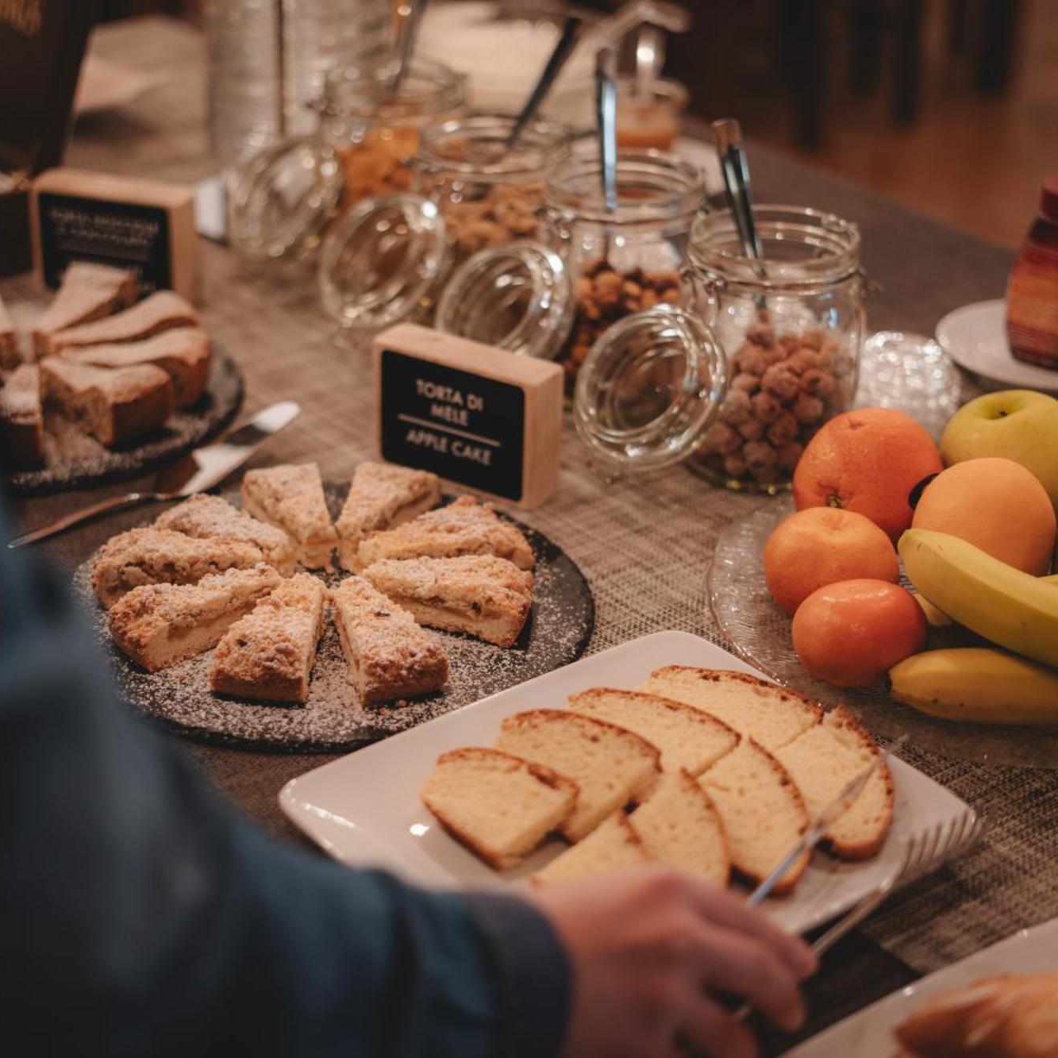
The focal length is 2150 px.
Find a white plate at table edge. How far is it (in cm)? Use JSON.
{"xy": [426, 855], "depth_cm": 99.7}
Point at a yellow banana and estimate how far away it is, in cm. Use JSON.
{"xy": [1007, 691], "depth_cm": 107.5}
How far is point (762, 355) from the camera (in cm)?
130.6
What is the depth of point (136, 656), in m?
1.129
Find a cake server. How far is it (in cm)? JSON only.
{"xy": [183, 471], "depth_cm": 133.8}
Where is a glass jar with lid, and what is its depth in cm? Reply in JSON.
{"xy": [732, 356], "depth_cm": 131.6}
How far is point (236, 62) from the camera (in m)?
1.723
